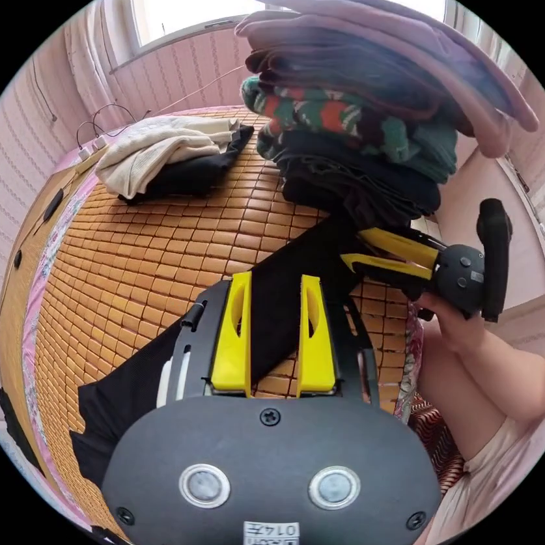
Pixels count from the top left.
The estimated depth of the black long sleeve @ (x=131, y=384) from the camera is 203 mm.
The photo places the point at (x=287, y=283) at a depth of 260 mm.
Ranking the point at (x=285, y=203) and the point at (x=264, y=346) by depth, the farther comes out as the point at (x=285, y=203).
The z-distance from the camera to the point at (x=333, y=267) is 266 mm.
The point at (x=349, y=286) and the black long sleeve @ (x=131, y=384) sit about 373 mm from each other.
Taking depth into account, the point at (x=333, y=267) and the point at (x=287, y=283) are 74 mm apart.
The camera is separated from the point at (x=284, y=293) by 255 mm.
